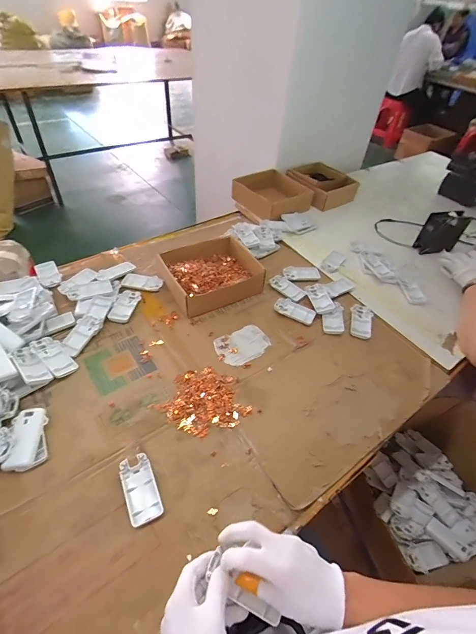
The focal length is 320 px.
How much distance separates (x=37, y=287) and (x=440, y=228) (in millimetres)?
1049

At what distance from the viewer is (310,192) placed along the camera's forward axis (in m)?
1.018

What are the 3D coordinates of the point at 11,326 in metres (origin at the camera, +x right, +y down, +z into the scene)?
(-0.441, 0.018, 0.626)

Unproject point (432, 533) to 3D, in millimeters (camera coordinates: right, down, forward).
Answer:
(411, 460, 682)

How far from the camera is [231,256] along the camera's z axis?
33.37 inches

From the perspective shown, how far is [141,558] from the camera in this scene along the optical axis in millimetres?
434

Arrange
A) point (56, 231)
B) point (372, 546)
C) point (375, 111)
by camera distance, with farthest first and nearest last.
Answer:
1. point (56, 231)
2. point (375, 111)
3. point (372, 546)

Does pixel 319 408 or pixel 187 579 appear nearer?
pixel 187 579

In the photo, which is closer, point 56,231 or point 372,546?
point 372,546

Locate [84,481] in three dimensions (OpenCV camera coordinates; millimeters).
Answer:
(-234, 251, 490)

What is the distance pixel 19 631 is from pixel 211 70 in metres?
1.561

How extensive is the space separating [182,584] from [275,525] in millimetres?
158

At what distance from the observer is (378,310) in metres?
0.760

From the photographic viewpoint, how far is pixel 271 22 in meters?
0.980

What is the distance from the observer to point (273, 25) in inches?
38.45

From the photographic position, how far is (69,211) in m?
2.254

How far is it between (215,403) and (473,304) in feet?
2.025

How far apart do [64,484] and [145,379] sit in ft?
0.664

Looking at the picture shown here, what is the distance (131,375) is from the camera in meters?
0.613

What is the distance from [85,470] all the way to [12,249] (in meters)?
0.997

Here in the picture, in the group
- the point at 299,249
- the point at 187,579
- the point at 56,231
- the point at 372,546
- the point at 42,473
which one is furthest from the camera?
the point at 56,231

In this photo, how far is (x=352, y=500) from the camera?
0.700 meters
